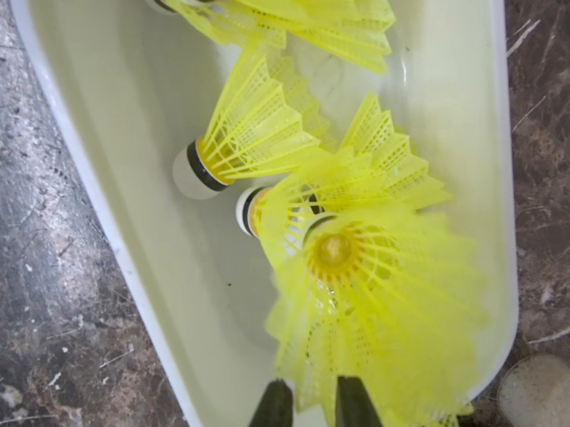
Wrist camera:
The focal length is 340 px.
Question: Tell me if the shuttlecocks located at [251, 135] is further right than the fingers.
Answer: Nope

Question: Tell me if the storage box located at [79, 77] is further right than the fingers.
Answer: Nope

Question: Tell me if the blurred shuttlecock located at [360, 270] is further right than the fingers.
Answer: Yep

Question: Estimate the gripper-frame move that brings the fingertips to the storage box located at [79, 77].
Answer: Left by 85 mm, then up by 72 mm, then forward by 63 mm

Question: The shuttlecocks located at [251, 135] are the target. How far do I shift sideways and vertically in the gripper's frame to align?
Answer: Left by 27 mm, then up by 49 mm

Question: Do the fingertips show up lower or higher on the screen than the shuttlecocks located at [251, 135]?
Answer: Lower

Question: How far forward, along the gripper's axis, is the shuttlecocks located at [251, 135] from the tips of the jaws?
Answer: 75 mm

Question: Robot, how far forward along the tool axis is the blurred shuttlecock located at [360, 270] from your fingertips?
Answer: 58 mm

